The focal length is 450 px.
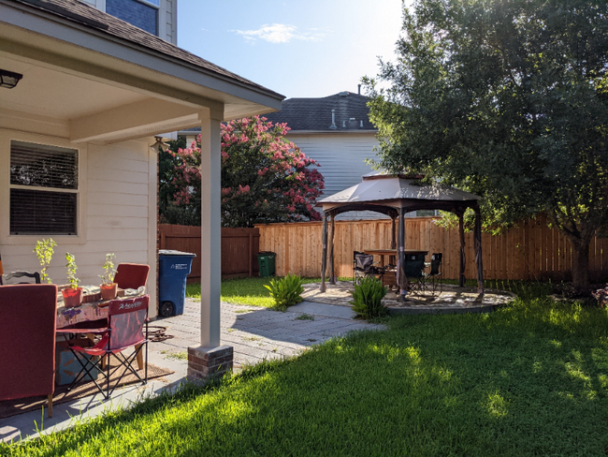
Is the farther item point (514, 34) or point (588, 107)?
point (514, 34)

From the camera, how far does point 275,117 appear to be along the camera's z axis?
69.9ft

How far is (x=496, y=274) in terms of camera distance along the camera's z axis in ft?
42.6

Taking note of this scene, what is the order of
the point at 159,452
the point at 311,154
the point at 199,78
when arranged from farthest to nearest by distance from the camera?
the point at 311,154 > the point at 199,78 > the point at 159,452

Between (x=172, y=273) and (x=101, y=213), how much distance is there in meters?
1.73

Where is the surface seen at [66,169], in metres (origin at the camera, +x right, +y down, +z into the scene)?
(-3.47, -0.86, 6.64)

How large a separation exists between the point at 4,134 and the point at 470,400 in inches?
249

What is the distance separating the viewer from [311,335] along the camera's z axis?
6.75 metres

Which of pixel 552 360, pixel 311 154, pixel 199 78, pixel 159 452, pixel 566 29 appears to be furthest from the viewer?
pixel 311 154

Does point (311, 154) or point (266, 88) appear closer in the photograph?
point (266, 88)

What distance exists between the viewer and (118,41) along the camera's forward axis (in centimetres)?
357

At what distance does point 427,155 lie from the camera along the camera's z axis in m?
9.73

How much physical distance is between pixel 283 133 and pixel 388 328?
12502 mm

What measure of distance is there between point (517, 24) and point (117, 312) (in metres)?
8.78

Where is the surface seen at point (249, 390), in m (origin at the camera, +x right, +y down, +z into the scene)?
(-0.51, 1.50, 4.20)

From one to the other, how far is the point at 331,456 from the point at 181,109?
3774mm

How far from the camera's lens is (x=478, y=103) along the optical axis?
866 cm

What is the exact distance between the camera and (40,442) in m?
3.17

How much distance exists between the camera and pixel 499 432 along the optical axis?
345cm

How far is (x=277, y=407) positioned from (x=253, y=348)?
7.09 ft

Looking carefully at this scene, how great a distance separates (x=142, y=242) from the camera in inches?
302

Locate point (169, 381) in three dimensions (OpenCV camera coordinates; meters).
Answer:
(-1.35, 1.54, 4.56)
